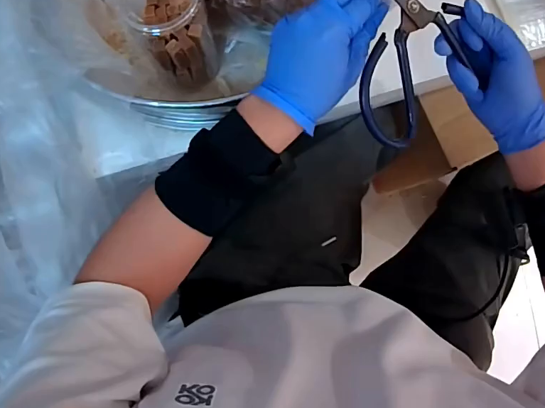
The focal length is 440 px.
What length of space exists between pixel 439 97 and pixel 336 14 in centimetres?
33.7

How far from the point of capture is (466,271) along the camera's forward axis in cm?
53.3

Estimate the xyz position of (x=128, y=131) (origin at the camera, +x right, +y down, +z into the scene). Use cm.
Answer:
(-16.2, -7.8, 46.4)

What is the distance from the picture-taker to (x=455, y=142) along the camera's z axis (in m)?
0.574

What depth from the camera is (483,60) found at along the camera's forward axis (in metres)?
0.338

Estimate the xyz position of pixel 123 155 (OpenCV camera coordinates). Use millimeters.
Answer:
(-169, -51, 472)

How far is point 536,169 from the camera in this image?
35.9cm

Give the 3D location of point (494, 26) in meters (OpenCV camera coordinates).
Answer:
(0.187, -0.142, 0.308)

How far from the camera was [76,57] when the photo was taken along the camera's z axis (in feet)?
1.256

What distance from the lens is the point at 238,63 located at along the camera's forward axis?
488 mm

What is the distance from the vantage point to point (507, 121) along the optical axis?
349 millimetres

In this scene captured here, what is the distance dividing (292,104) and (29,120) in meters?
0.273

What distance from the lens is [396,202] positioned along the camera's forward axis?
40.93 inches

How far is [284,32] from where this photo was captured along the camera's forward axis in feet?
1.087

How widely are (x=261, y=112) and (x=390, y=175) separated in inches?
28.97
